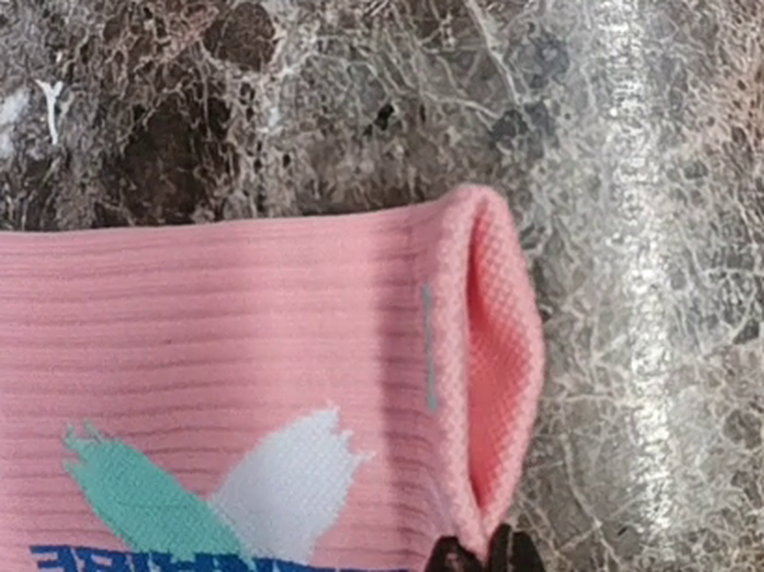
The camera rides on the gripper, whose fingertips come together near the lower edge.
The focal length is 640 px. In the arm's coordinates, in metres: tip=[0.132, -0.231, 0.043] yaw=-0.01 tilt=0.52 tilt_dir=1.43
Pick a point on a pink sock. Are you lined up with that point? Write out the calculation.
Pink sock: at (252, 412)
Going straight down, the gripper lands at: (473, 493)
Offset right in the image ~ -0.043 m
Offset up in the image ~ 0.020 m
Image right, in the arm's axes = (cos(yaw), sin(yaw)) = (cos(-0.01), sin(-0.01)) = (1.000, -0.010)
Image up, in the arm's axes = (-sin(yaw), cos(yaw)) = (0.010, 1.000)
Move = offset right * image right + offset up * image up = -0.043 * (1.000, -0.010) + 0.020 * (0.010, 1.000) = (-0.043, 0.020) m
Target = tip + move = (0.132, -0.231) + (-0.043, 0.020) = (0.089, -0.211) m
Distance to move = sqrt((-0.043)**2 + 0.020**2) = 0.047 m
Lined up (within 0.02 m)? 0.047 >= 0.02, so no
